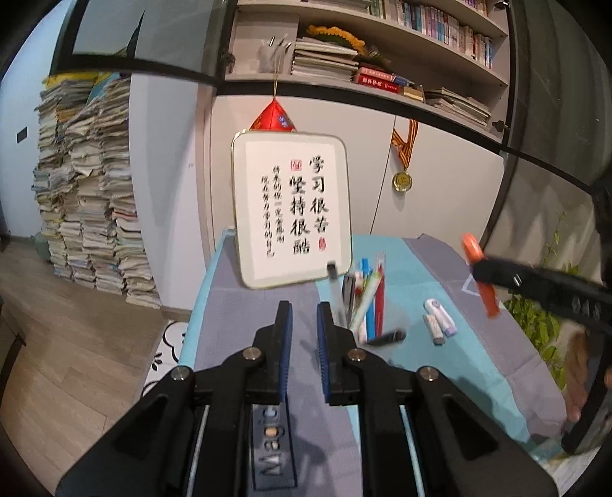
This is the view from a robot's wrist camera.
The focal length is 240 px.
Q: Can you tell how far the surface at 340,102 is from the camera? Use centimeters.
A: 55.7
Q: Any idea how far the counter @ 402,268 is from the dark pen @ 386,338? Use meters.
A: 0.315
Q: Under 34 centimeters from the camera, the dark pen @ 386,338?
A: Yes.
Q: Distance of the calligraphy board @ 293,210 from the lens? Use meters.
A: 0.354
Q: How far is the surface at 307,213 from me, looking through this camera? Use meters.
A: 0.364
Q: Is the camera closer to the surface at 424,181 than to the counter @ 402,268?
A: No.
